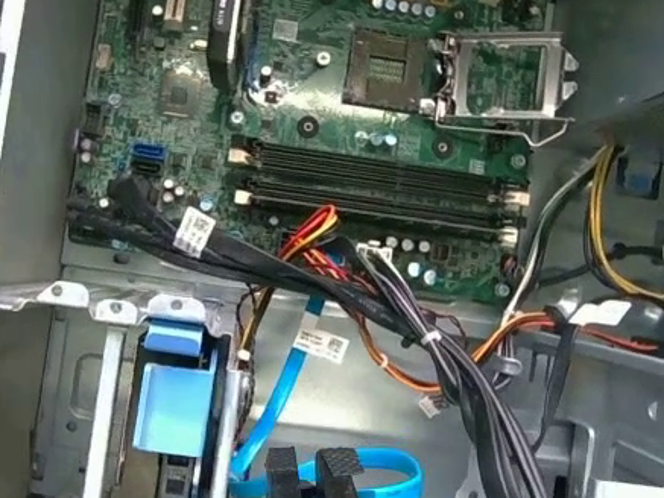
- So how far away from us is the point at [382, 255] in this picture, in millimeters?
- 298 mm
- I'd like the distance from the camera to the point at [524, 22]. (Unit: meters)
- 0.34 m
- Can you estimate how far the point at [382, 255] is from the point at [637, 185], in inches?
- 7 in
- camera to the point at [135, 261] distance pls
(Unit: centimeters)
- 32 cm
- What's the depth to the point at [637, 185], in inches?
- 14 in
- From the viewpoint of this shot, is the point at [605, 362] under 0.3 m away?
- yes
